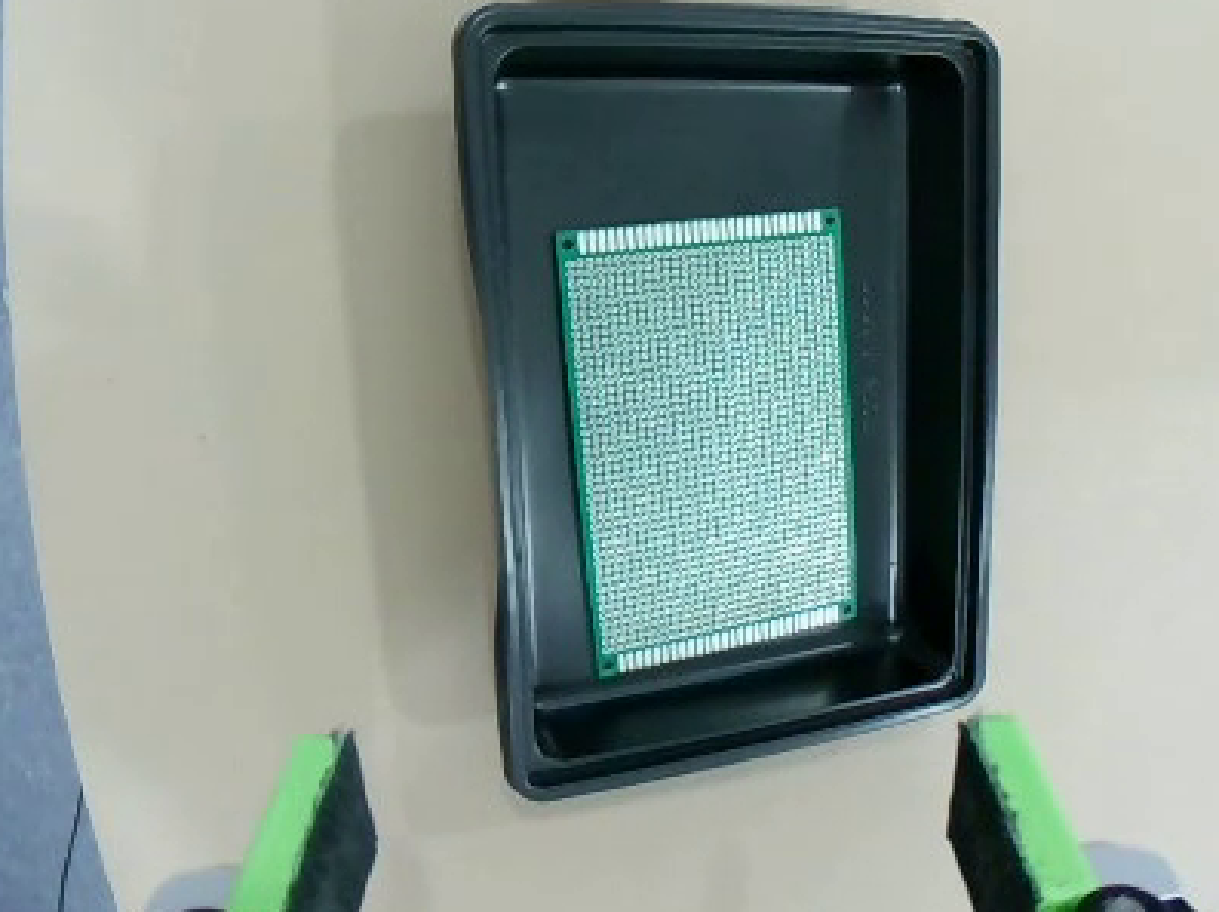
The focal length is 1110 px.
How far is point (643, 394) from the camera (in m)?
0.285
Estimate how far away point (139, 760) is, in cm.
25.6
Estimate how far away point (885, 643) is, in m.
0.320
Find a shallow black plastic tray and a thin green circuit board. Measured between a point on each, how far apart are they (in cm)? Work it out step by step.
Shallow black plastic tray: pixel (603, 112), depth ≈ 27.0 cm
Thin green circuit board: pixel (704, 327), depth ≈ 28.8 cm
Gap across the image ≈ 5.9 cm
Depth gap = 28.8 - 27.0 = 1.8 cm
Total distance = sqrt(gap across the image^2 + depth gap^2) = sqrt(5.9^2 + 1.8^2) = 6.2 cm
